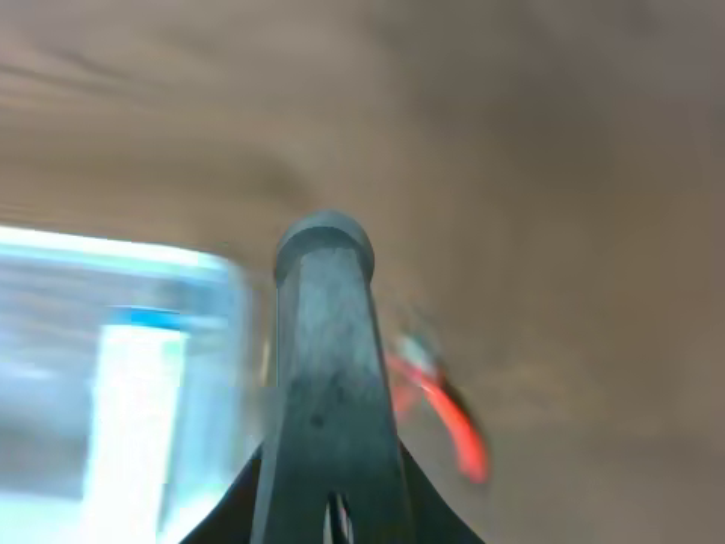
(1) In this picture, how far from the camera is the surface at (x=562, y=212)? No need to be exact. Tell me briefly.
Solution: Around 327 millimeters.
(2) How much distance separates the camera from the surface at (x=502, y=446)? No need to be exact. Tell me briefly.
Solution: 316 millimeters from the camera.
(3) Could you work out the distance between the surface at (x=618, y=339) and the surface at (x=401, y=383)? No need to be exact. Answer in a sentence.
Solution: It's about 139 millimeters.
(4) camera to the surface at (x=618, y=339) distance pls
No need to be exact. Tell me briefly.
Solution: 322 millimeters or so.
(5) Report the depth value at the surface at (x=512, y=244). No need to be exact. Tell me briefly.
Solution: Around 325 millimeters.
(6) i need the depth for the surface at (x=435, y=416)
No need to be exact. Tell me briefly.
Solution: Somewhere near 317 millimeters.
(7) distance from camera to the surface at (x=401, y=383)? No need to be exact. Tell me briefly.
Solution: Approximately 318 millimeters.
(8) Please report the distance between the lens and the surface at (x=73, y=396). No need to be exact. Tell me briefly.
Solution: Looks like 314 millimeters.
